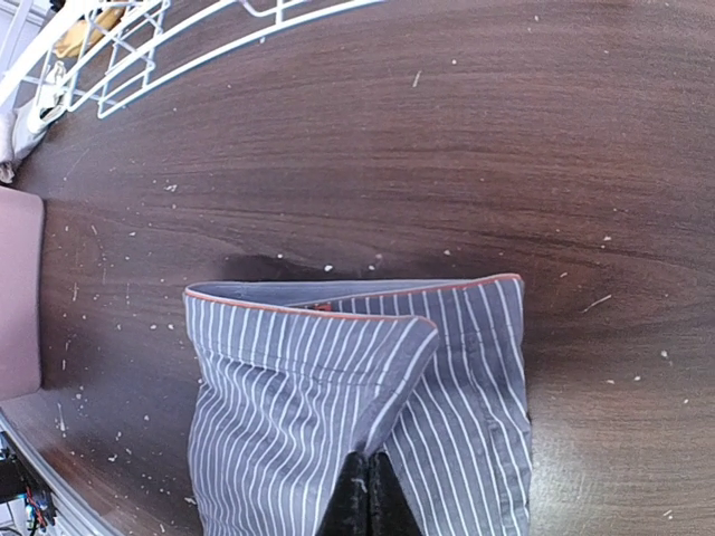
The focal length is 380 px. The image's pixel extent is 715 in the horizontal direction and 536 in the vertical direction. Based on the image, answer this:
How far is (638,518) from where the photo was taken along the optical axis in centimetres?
11.7

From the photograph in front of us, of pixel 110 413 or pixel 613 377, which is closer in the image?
pixel 613 377

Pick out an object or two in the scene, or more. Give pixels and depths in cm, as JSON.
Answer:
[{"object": "underwear", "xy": [291, 391], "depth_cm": 15.5}]

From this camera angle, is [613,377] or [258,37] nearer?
[613,377]

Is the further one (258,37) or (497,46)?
(258,37)

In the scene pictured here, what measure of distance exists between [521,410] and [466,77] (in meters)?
0.150

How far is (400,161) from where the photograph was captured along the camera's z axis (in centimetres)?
16.8

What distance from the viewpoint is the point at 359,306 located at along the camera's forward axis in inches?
6.43

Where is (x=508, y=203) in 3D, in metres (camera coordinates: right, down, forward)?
(0.061, -0.026, 0.150)

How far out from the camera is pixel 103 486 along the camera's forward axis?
10.06 inches

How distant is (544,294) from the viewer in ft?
0.470

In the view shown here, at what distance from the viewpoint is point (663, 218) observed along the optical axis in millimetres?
125

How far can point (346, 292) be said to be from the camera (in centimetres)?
17.0

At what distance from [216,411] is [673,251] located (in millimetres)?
234

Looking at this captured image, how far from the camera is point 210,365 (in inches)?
7.13

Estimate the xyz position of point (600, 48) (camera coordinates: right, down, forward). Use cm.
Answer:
(11.2, -10.2, 13.4)

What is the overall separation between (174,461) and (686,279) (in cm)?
31.1

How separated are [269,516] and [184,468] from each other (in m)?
0.083
